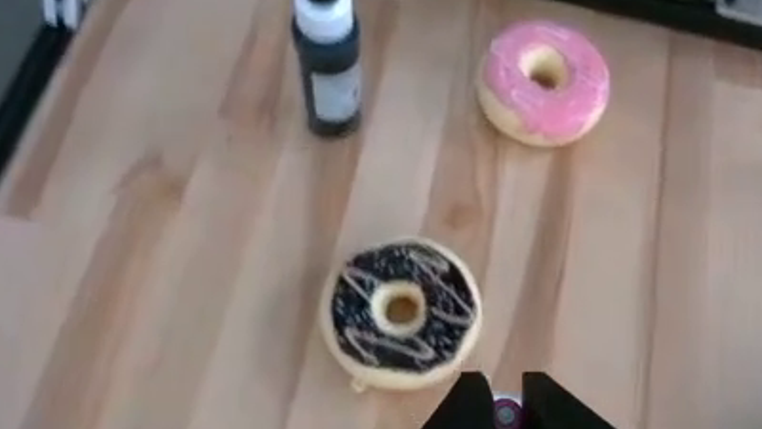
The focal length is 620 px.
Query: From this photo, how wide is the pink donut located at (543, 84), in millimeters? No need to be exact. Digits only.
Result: 76
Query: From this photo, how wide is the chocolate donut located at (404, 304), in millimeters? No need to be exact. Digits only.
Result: 78
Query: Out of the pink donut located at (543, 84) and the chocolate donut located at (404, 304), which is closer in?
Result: chocolate donut
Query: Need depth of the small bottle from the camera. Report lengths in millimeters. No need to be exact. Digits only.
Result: 287
